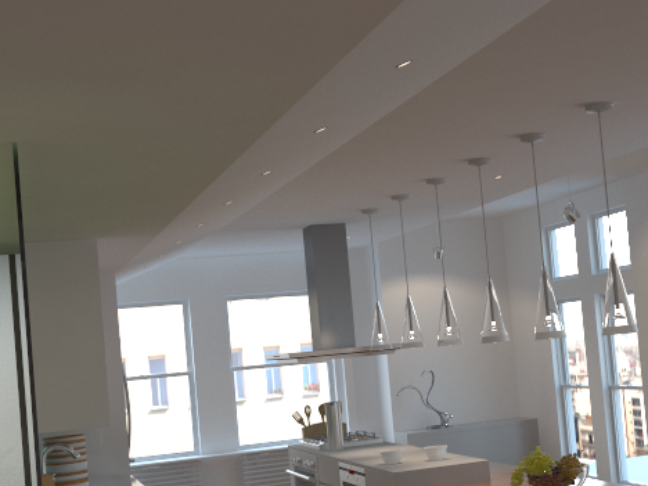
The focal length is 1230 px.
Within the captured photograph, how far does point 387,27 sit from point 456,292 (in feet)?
30.5

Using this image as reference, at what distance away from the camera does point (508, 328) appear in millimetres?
11981

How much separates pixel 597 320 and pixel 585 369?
705mm

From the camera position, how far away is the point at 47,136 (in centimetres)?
365

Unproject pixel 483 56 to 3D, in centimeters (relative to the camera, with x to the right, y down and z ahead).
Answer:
(54, -63, 414)

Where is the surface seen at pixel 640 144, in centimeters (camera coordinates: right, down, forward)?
(170, -53, 647)

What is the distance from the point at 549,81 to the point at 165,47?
2252 millimetres

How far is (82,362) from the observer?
6550 mm

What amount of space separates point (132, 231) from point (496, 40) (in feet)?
9.87

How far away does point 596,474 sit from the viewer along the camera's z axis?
1052 centimetres

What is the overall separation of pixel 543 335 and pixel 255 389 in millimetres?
6538

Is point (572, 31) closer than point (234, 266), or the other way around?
point (572, 31)

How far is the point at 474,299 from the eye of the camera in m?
11.9

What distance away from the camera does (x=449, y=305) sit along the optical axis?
7195 millimetres

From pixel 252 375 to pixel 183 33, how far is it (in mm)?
9545

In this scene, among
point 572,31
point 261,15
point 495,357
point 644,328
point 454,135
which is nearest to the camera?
point 261,15

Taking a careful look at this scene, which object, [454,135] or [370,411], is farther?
[370,411]

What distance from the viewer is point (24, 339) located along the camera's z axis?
13.9ft

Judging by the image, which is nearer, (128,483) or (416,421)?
(128,483)

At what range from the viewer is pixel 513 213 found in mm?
11739

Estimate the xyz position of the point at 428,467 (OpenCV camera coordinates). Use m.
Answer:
(0.61, 1.32, 7.19)

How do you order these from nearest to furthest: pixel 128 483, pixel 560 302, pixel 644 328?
1. pixel 128 483
2. pixel 644 328
3. pixel 560 302

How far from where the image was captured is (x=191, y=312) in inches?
465
